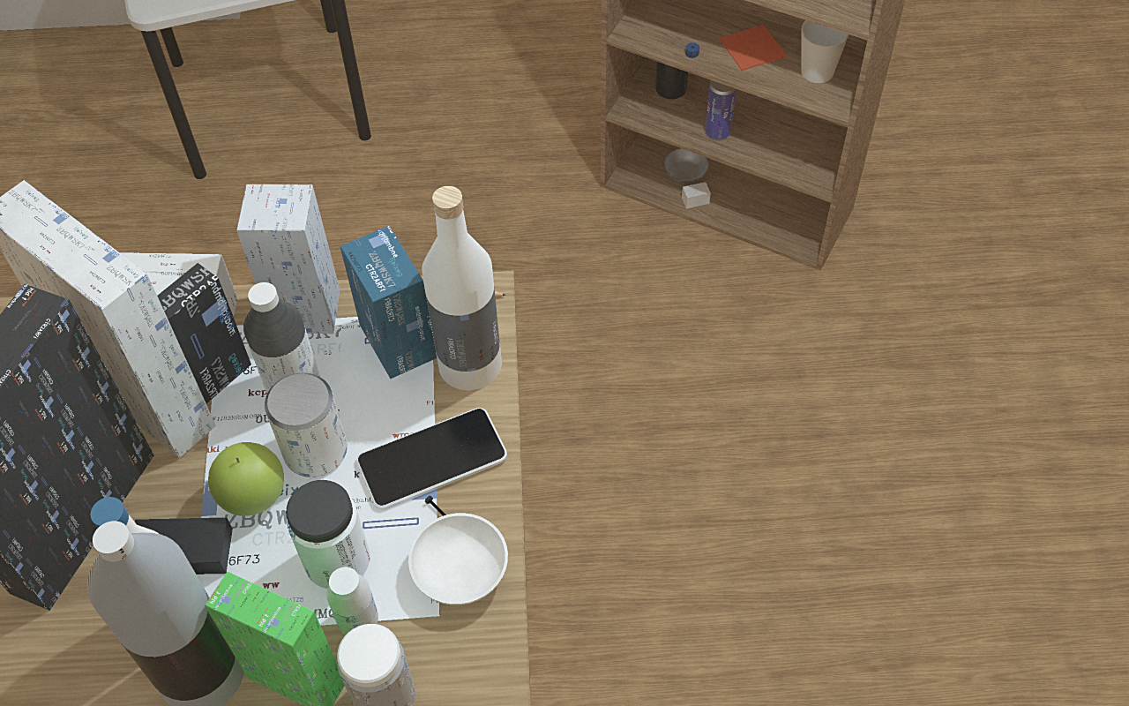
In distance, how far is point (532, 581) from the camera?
2377 millimetres

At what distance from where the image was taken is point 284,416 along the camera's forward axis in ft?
4.61

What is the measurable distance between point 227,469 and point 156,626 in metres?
0.28

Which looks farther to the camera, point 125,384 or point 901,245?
point 901,245

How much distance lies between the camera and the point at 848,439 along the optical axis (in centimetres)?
253.4

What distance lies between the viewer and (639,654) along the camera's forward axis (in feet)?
7.53

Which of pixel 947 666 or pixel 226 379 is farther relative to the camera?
pixel 947 666

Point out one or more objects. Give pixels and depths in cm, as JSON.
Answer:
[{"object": "bottle", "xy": [277, 336], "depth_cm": 142.9}]

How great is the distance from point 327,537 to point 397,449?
0.668ft

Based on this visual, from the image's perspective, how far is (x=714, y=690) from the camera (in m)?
2.25

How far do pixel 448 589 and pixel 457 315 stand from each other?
29.5 cm

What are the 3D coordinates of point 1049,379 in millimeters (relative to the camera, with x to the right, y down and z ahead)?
(964, 52, 2604)

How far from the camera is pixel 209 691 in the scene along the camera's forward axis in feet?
4.26

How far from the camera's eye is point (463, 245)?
1.37 metres

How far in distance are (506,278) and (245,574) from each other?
1.597 feet

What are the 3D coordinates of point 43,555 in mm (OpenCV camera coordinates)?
(-540, 210, 1358)

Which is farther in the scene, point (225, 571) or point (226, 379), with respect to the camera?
point (226, 379)

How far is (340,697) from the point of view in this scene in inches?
52.84
